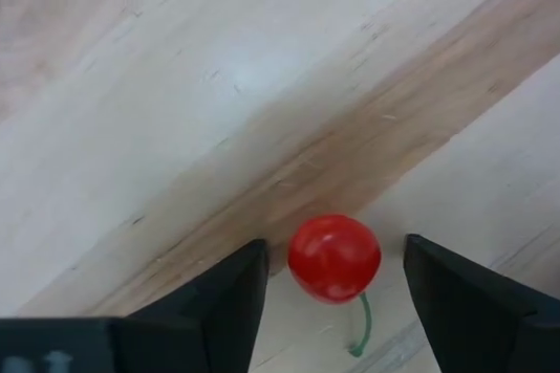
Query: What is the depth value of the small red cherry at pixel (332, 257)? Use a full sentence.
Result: The z-distance from the camera to the small red cherry at pixel (332, 257) is 0.093 meters.
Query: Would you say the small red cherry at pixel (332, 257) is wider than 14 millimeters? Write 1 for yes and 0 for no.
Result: 1
